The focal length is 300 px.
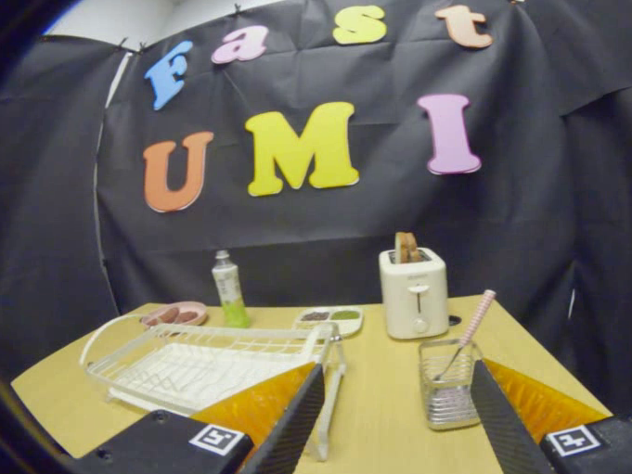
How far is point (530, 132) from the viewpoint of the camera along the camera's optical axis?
736 mm

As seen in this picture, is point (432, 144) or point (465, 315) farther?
point (432, 144)

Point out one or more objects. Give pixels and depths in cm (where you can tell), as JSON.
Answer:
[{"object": "bottle", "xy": [229, 289], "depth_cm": 68.6}, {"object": "basket", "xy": [448, 384]}, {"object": "pink dish", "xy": [174, 314], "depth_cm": 79.4}, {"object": "spoon", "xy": [471, 326]}, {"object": "dish rack", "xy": [210, 359], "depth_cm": 50.4}, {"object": "cream toaster", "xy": [414, 294], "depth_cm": 51.3}]

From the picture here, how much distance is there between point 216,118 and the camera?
0.92m

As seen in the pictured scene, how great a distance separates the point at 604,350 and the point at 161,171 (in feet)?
5.38

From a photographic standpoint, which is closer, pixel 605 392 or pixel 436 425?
pixel 436 425

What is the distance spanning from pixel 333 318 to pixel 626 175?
0.89m

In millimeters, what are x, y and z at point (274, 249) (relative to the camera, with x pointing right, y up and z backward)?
(-131, -41, -920)

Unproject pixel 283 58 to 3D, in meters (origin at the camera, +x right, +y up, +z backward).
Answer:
(-0.171, 0.704, -0.866)

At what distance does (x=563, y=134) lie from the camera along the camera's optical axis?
27.73 inches

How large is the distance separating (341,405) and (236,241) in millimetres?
709

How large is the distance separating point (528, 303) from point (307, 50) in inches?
50.13

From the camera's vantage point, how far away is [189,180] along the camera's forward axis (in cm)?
95.3

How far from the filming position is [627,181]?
1.429ft

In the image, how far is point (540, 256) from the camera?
2.548ft

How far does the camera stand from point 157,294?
3.298ft

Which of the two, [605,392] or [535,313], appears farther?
[535,313]

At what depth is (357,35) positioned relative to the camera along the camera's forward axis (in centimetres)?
80.8
